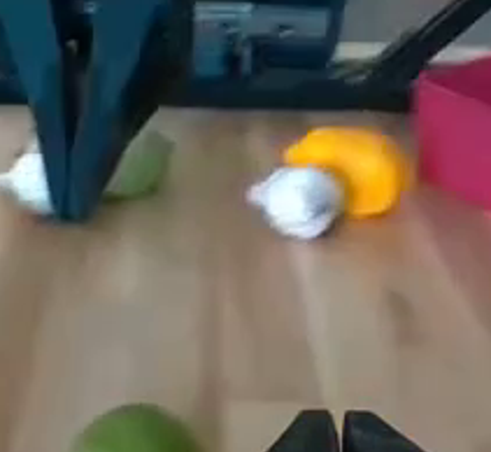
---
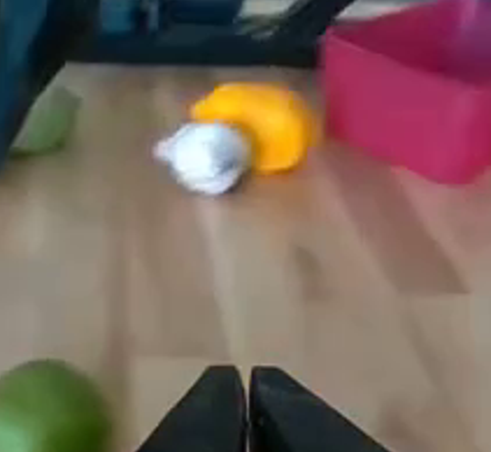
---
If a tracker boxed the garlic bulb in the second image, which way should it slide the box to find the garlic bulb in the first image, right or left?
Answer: right
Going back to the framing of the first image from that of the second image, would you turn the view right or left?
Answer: left
